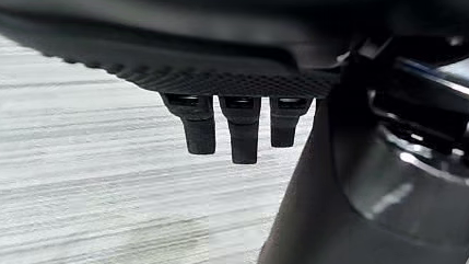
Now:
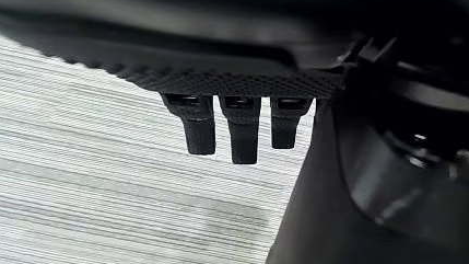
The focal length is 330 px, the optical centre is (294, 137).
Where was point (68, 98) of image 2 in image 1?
[53, 224]
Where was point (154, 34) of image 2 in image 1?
on the gripper
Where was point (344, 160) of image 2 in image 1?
on the gripper
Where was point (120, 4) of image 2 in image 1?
on the gripper
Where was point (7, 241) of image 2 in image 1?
out of view
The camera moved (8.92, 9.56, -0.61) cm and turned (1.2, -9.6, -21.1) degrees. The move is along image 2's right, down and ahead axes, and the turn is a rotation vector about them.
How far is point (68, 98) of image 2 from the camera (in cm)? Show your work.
Same point in image 1: (53, 224)
Lens distortion: small
With the camera's turn undone = (53, 224) rotated by (-1.2, 9.6, 21.1) degrees = (114, 148)
Disparity in y = 148 - 98 = 50 px
Pixels from centre = 148 - 137 = 11 px
Depth = (focal length × move down - pixels from centre × move ahead) / disparity = (330 × 9.56 - 11 × (-0.61)) / 50 = (3154.8 - (-6.71)) / 50 = 3161.51 / 50 = 63.2 cm
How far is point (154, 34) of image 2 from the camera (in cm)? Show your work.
Same point in image 1: it moves with the camera, so can't triangulate
Depth by eye ≈ 6.0 cm
